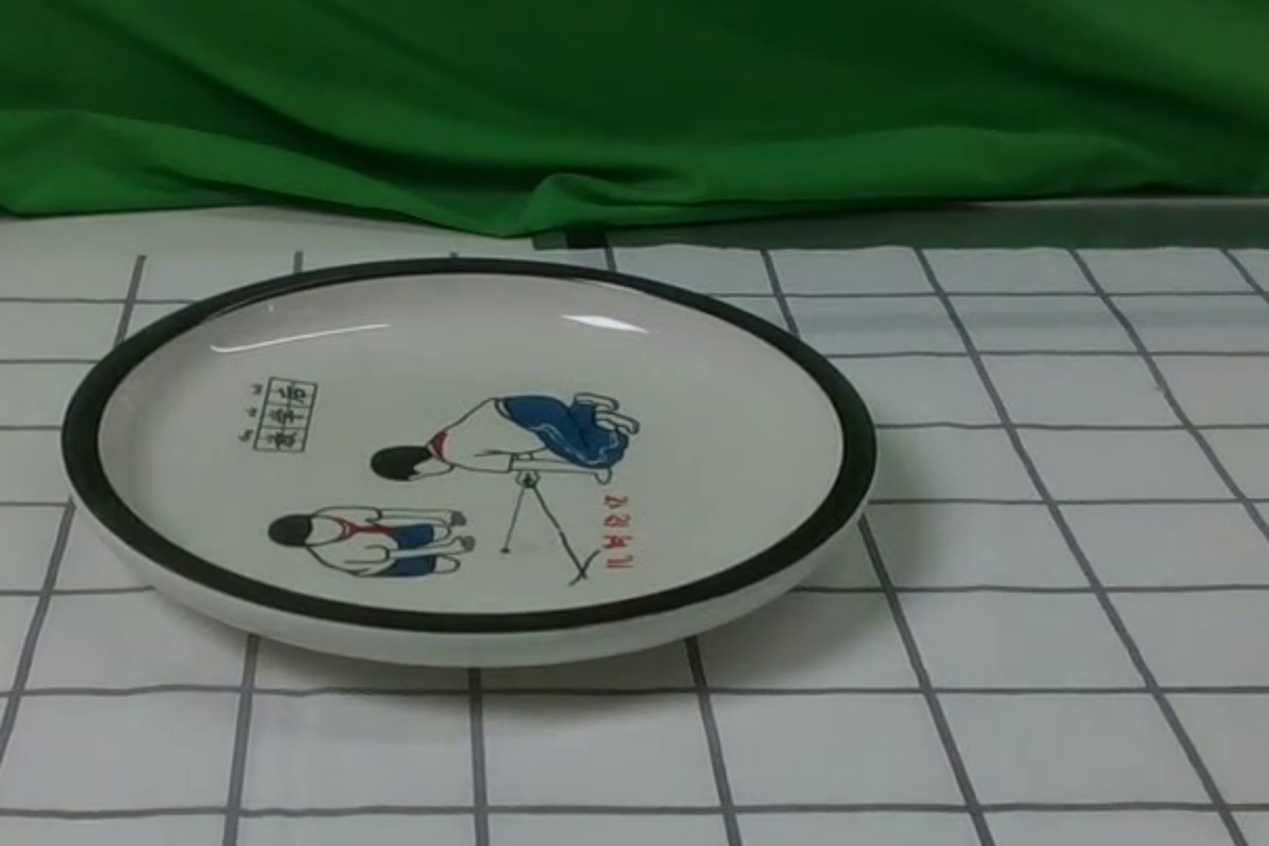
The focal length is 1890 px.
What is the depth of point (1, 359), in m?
0.514
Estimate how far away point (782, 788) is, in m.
0.367
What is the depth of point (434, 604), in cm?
40.7
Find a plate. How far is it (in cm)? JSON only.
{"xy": [451, 459], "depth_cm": 46.1}
